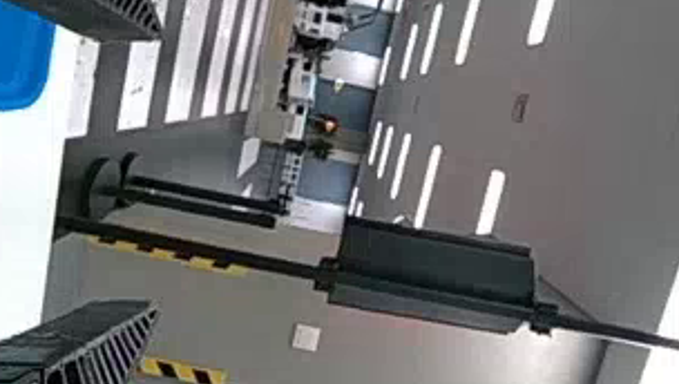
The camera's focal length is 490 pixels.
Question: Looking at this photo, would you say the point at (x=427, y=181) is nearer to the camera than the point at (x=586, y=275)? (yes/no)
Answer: no

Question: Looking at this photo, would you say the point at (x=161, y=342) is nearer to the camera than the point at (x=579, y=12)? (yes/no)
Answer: yes

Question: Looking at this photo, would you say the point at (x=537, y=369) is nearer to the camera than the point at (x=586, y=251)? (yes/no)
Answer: yes

